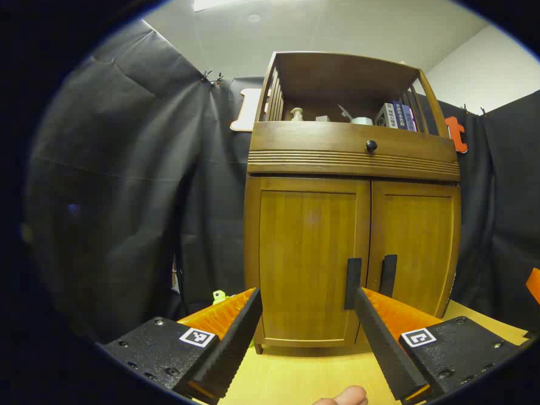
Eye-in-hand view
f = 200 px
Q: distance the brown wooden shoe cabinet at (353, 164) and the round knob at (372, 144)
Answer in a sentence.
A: The distance is about 6.9 centimeters.
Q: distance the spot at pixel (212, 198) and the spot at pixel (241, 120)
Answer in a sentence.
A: The distance is about 45.7 centimeters.
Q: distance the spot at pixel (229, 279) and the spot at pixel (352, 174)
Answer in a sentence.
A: The distance is about 74.5 centimeters.
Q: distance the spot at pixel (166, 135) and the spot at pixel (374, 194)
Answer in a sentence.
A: The distance is about 77.0 centimeters.
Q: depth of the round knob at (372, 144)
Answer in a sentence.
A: It's roughly 36.5 centimeters from the lens.
